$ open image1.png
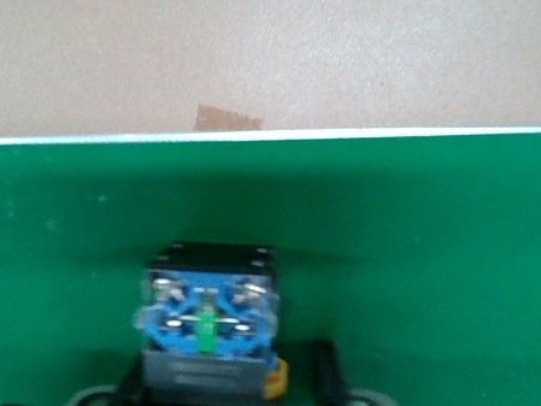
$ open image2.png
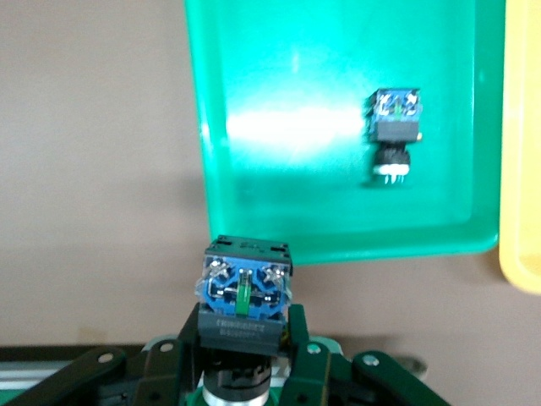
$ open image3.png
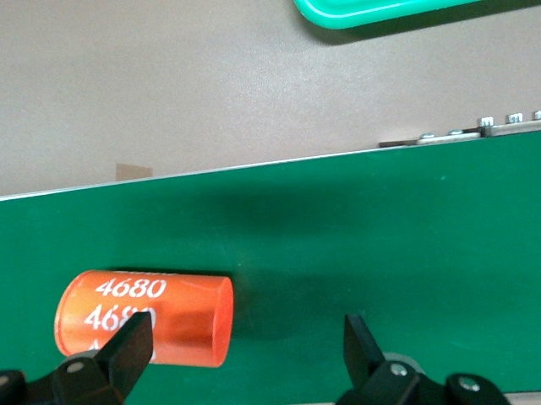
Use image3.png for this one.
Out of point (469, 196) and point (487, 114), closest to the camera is point (469, 196).
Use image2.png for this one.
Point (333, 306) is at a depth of 31.1 centimeters.
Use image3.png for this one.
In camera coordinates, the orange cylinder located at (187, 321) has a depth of 16.0 centimeters.
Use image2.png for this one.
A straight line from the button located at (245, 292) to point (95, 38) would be 27.9 centimeters long.
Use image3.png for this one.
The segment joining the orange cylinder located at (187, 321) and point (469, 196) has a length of 15.9 centimeters.
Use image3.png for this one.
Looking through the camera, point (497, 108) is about 22.9 centimeters away.
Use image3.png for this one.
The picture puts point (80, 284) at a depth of 17.4 centimeters.
